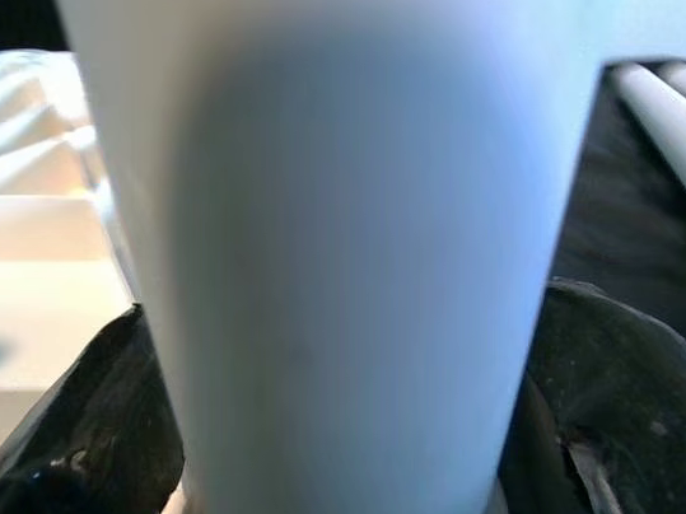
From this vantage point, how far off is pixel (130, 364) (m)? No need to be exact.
0.07 meters

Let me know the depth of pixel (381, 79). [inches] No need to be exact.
2 inches

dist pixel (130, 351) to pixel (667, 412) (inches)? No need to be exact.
3 inches

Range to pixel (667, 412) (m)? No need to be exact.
0.06 meters

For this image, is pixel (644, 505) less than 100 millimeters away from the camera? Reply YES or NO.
YES

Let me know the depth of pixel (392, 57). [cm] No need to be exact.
5 centimeters

